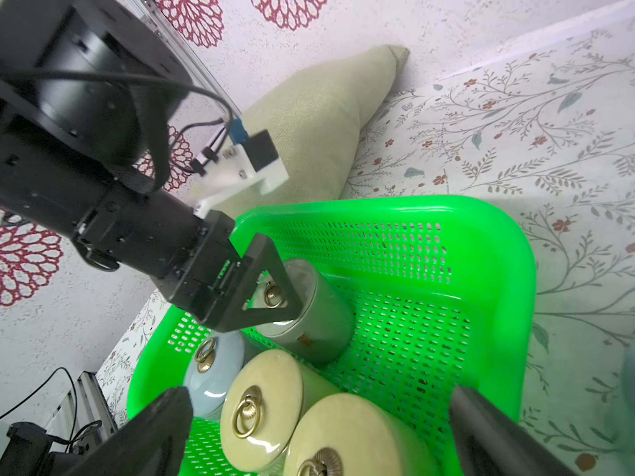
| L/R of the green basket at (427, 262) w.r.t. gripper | Right. |
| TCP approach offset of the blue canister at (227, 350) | 136mm. |
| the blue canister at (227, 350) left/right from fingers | Left: 91mm. |
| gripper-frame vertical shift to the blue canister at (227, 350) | Down: 116mm. |
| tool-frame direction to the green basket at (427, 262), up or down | Down. |
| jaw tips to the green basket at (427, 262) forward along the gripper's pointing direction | 167mm. |
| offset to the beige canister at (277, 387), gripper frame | Left: 33mm, then down: 95mm, then forward: 81mm. |
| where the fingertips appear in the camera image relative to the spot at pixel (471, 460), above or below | Above. |
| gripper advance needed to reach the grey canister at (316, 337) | 141mm. |
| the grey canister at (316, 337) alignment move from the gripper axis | Left: 5mm, then down: 105mm. |
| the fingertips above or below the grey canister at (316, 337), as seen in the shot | Below. |
